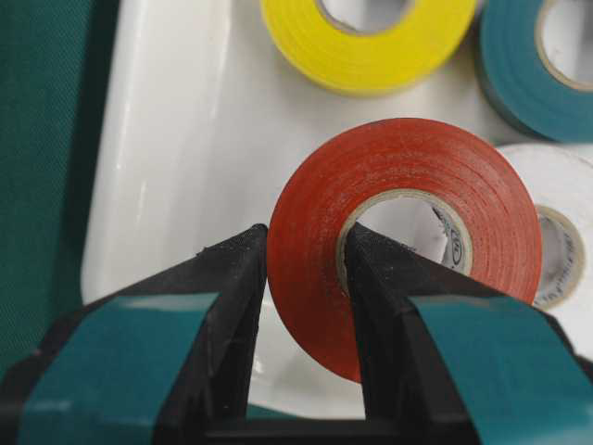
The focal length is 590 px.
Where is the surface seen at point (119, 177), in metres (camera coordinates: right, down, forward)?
(-0.057, -0.014, 0.201)

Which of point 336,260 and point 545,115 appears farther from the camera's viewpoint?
point 545,115

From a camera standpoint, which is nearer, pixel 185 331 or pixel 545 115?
pixel 185 331

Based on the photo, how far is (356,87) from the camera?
201 millimetres

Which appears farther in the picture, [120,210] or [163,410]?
[120,210]

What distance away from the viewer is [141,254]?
21.6 cm

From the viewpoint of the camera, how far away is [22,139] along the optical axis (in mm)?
244

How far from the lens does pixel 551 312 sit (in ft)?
0.647

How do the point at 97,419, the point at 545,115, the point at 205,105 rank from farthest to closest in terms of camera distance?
the point at 205,105
the point at 545,115
the point at 97,419

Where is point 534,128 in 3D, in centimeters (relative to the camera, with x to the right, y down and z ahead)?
(8.1, -3.0, 19.4)

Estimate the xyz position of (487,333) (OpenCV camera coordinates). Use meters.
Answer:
(0.028, 0.016, 0.082)

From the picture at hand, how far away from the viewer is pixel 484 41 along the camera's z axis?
19.4 centimetres

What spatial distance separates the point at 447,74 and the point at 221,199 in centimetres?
9.6

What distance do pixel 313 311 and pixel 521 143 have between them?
11.3 cm

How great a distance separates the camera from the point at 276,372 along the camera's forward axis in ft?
0.750

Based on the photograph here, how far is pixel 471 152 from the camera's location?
0.458 ft

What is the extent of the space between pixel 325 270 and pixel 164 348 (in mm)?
65

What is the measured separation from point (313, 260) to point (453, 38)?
0.325ft

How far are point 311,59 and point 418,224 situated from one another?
7.0 cm

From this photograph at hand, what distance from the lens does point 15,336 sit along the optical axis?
0.251m

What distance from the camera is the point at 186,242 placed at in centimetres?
23.1

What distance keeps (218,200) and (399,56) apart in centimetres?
8.6

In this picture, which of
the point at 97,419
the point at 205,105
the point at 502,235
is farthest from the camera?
the point at 205,105
